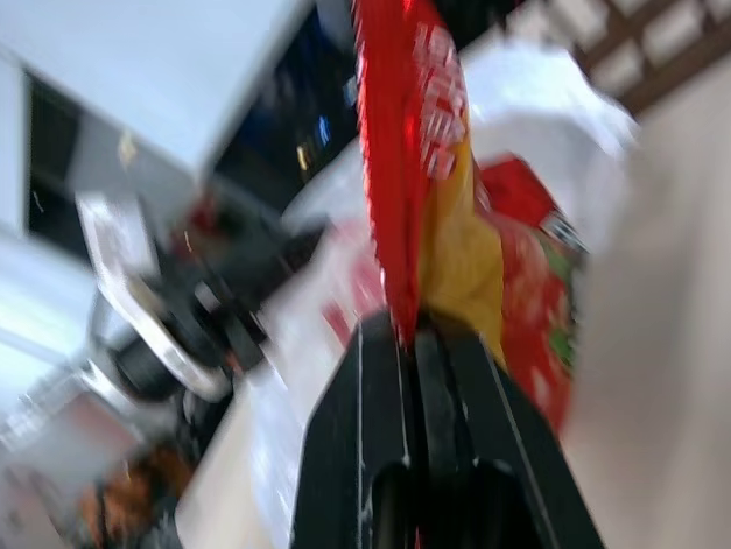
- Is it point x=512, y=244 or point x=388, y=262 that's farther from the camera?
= point x=512, y=244
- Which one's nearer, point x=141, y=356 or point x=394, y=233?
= point x=394, y=233
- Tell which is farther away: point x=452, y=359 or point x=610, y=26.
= point x=610, y=26
